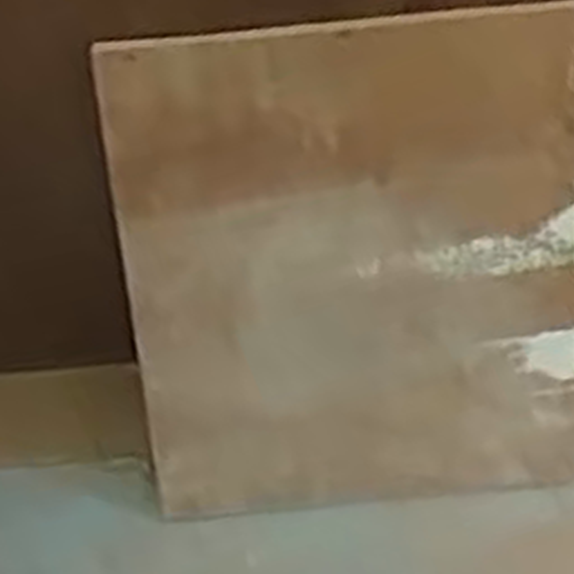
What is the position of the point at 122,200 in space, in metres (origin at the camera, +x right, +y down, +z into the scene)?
(-0.102, -0.054, 0.855)

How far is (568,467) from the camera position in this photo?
3.239 ft

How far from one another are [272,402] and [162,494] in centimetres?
10.9

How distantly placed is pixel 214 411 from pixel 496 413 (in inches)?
7.62

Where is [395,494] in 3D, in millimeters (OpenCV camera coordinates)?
(76, 145, 961)

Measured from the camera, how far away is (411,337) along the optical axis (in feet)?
2.978

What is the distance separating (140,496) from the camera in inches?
38.35

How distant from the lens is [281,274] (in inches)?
34.83

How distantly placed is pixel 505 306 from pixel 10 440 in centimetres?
39.5

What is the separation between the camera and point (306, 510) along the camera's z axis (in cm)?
95.6

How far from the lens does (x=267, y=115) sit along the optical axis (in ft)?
2.727

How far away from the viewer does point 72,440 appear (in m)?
1.053

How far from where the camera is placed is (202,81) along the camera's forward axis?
2.690 feet

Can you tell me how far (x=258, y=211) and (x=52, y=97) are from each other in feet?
0.474

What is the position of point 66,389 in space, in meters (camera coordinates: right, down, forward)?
(-0.167, 0.077, 1.051)

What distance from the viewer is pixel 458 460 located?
0.966 meters

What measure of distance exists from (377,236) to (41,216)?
8.85 inches
